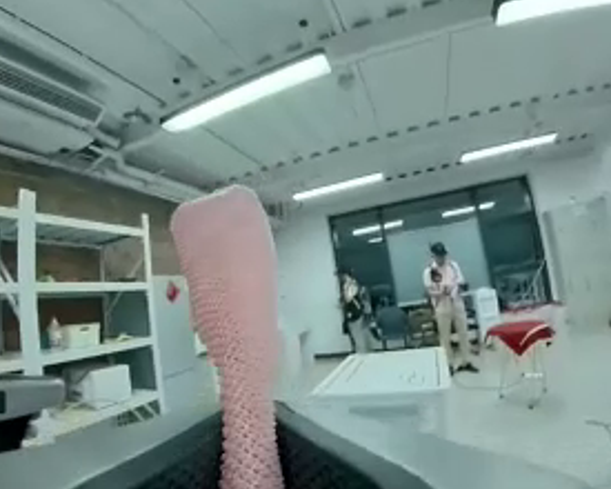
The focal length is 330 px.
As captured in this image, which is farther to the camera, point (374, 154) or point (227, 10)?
point (374, 154)

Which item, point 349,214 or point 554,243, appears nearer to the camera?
point 554,243

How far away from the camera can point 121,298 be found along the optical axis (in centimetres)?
251.4

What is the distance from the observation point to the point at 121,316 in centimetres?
250.5

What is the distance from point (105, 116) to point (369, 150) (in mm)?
2903

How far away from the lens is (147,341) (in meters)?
2.301

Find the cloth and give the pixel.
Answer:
(234, 387)

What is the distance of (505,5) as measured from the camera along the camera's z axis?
144.2cm

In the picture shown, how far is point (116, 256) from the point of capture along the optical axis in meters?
2.847

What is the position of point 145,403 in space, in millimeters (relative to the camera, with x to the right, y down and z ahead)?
(-1231, 1275, 2333)

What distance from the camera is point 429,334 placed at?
4701mm

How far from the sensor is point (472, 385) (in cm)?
324.9

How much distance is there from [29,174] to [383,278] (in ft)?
16.814

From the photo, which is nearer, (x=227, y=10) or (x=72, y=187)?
(x=227, y=10)

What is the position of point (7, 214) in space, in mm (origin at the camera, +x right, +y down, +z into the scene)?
(-1656, -157, 1448)

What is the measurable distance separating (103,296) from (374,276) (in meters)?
4.291

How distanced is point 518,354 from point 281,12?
117.34 inches

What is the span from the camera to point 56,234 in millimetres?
2055
